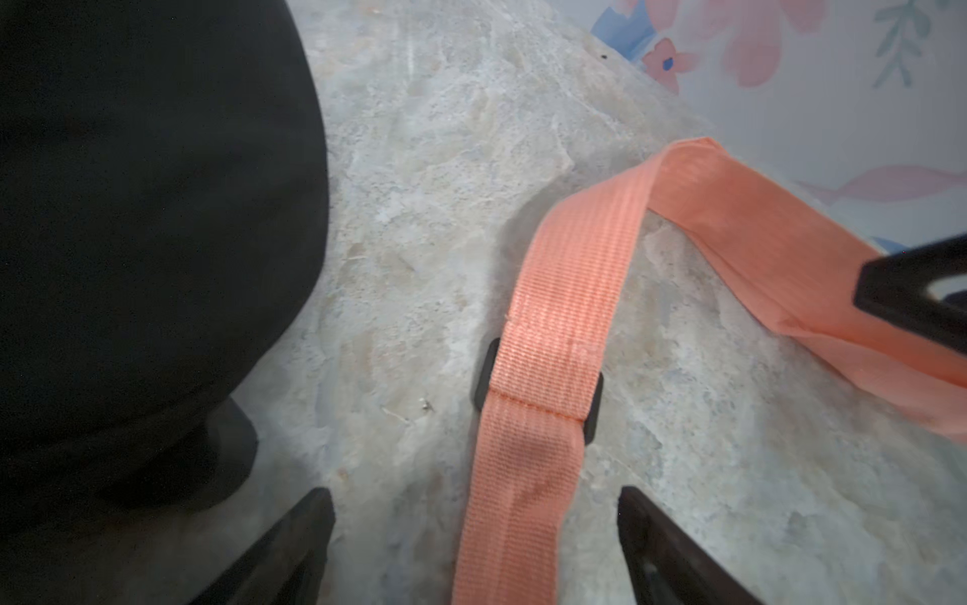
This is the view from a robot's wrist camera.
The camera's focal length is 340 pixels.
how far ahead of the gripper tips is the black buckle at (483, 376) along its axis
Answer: 0.05 meters ahead.
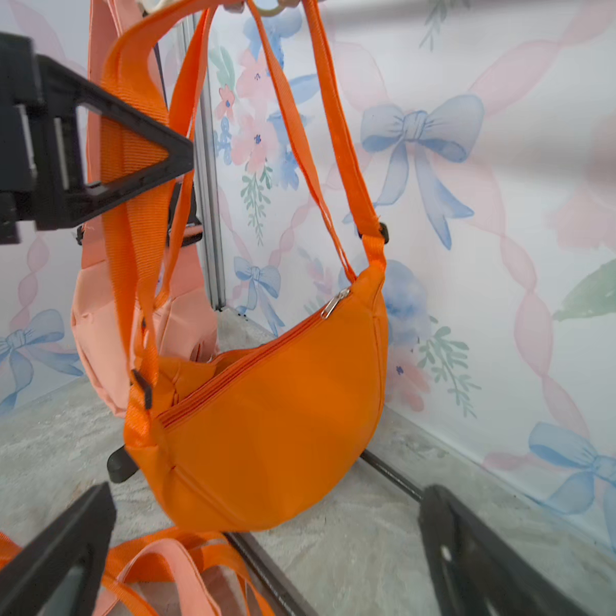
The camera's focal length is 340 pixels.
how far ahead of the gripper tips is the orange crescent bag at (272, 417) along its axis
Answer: 0.19 meters ahead.
